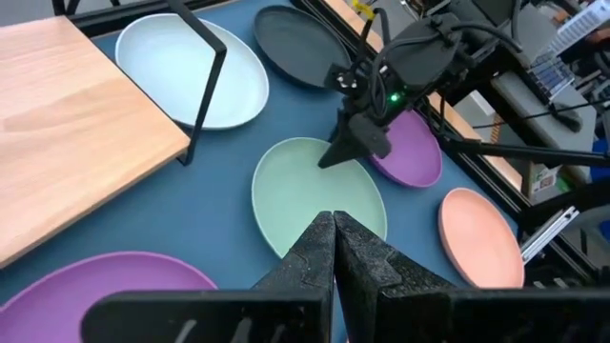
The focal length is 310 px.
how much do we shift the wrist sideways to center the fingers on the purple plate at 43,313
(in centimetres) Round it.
Left: 21 centimeters

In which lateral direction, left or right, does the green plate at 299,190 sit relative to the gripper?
Left

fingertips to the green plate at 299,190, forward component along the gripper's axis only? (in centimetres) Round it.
29 centimeters

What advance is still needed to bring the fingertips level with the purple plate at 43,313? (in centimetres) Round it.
9 centimeters

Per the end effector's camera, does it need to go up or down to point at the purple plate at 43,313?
Down

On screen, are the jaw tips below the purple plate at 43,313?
No

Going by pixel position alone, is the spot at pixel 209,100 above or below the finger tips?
Above

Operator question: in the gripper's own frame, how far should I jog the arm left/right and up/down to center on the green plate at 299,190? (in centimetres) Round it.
Left: 2 centimeters, down: 11 centimeters

